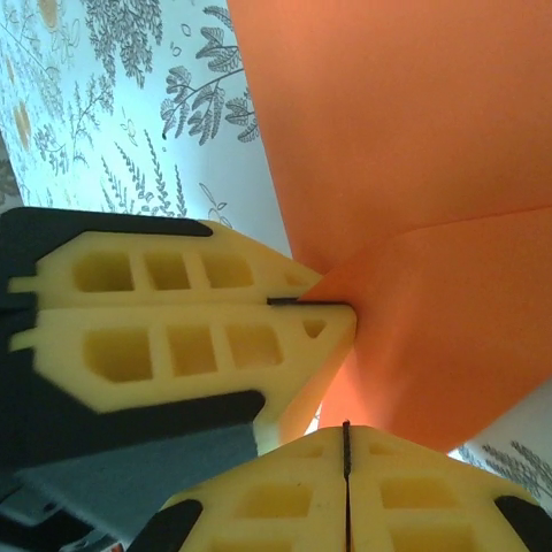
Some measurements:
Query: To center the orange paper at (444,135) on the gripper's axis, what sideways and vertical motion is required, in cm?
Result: 2 centimetres right, 6 centimetres up
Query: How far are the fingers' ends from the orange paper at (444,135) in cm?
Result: Approx. 6 centimetres
